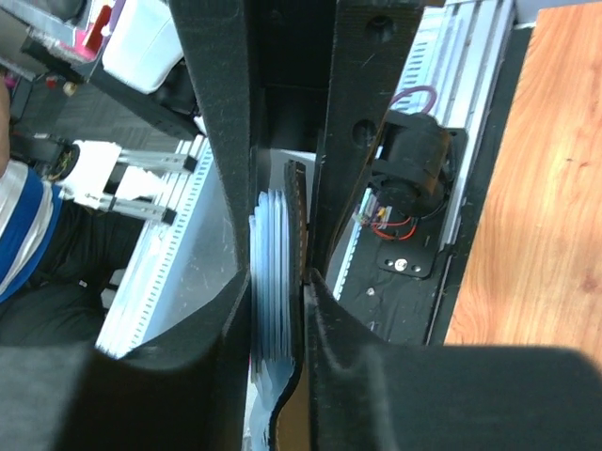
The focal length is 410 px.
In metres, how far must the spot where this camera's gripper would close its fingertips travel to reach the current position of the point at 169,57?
0.27

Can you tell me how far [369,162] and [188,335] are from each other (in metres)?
0.08

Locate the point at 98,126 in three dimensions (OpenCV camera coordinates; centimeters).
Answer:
(-148.4, -72.7, 292.7)

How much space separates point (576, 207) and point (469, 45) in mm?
273

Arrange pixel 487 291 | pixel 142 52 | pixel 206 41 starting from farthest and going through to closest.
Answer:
pixel 487 291 → pixel 142 52 → pixel 206 41

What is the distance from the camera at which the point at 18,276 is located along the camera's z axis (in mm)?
888

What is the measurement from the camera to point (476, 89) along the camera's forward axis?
1.744ft

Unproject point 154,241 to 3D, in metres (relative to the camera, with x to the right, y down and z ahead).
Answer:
(-0.280, 0.030, 0.771)

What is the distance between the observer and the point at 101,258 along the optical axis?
97.6 cm

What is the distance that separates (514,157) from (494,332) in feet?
0.67

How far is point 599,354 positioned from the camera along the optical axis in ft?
1.22

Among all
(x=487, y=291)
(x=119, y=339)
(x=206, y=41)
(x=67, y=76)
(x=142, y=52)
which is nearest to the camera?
(x=206, y=41)

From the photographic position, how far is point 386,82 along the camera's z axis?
4.67 inches

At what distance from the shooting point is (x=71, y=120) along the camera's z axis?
3224 millimetres

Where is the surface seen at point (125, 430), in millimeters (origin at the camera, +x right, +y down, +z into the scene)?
(-21, 24, 47)

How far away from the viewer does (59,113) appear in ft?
11.15

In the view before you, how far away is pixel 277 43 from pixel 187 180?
68.7 cm

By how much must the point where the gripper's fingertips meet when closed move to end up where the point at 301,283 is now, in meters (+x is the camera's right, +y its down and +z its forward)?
(0.007, -0.001, -0.025)

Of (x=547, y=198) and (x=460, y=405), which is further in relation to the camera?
(x=547, y=198)

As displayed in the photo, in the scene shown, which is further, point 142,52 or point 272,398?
point 142,52

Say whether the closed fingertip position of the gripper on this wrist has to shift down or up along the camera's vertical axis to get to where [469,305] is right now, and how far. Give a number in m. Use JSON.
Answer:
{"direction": "down", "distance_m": 0.069}

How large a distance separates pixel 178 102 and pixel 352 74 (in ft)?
1.12

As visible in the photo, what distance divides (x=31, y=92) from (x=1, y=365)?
4.90 meters

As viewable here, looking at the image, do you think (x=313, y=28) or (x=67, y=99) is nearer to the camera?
(x=313, y=28)

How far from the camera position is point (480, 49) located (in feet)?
1.79

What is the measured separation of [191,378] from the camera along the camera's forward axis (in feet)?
0.21

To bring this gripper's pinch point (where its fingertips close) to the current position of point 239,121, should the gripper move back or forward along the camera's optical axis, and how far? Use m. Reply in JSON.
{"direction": "back", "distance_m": 0.020}
